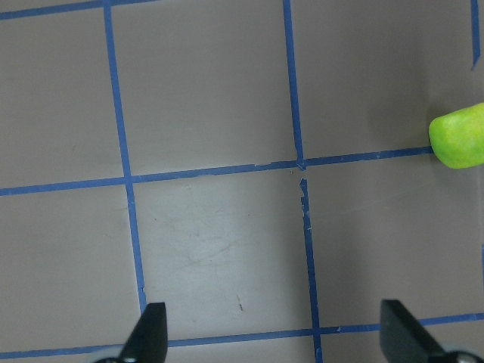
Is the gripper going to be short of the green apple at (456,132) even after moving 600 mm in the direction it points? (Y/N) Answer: N
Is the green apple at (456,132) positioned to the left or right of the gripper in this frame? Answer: Right, as far as I can tell.
